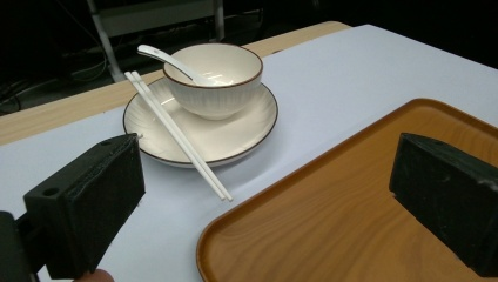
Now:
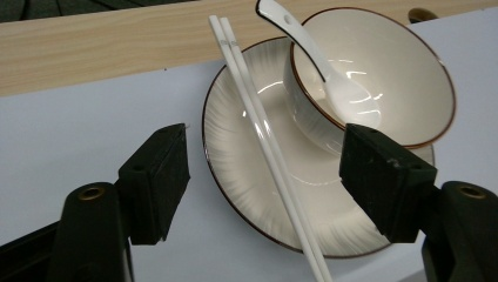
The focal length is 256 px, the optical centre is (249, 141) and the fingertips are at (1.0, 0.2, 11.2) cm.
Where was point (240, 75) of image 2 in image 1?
[145, 94]
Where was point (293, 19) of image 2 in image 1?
[160, 51]
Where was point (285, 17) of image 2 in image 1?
[155, 50]
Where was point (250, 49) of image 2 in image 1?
[153, 83]
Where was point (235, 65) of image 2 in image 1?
[142, 89]
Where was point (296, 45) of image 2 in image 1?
[165, 62]
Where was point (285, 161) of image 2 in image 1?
[185, 134]
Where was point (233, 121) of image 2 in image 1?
[149, 123]
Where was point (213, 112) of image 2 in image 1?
[132, 117]
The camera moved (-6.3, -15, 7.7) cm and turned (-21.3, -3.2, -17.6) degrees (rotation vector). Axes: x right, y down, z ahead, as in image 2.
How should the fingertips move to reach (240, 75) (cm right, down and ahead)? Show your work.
Match in image 1: (145, 94)
Lens distortion: small
Corrected for the turn = (145, 94) rotated by (21.3, 3.2, 17.6) degrees = (182, -48)
Parallax in y = -48 − 75 = -123 px
Pixels from centre = -48 − 141 = -189 px
Depth = (focal length × move down − pixels from centre × move ahead) / parallax = (256 × (-15) − (-189) × 7.7) / (-123) = (-3840 − (-1455.3)) / (-123) = -2384.7 / (-123) = 19.4 cm
Right of the camera = (x − centre x) × depth / focal length = (240 − 249) × 19.4 / 256 = -0.7 cm
Down from the camera = (y − centre y) × depth / focal length = (75 − 141) × 19.4 / 256 = -5.0 cm
From the fingertips = (right, down, depth) − fingertips = (-0.7, -5.0, 19.4) − (1.0, 0.2, 11.2) = (-1.7, -5.2, 8.2) cm
Is that point where the fingertips would close? no
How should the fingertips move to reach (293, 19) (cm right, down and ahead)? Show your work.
Match in image 1: (160, 51)
Lens distortion: small
Corrected for the turn = (160, 51) rotated by (21.3, 3.2, 17.6) degrees = (210, -104)
Parallax in y = -104 − 19 = -123 px
Pixels from centre = -104 − 141 = -245 px
Depth = (focal length × move down − pixels from centre × move ahead) / parallax = (256 × (-15) − (-245) × 7.7) / (-123) = (-3840 − (-1886.5)) / (-123) = -1953.5 / (-123) = 15.9 cm
Right of the camera = (x − centre x) × depth / focal length = (293 − 249) × 15.9 / 256 = 2.7 cm
Down from the camera = (y − centre y) × depth / focal length = (19 − 141) × 15.9 / 256 = -7.6 cm
From the fingertips = (right, down, depth) − fingertips = (2.7, -7.6, 15.9) − (1.0, 0.2, 11.2) = (1.7, -7.8, 4.7) cm
Is that point where the fingertips would close? no
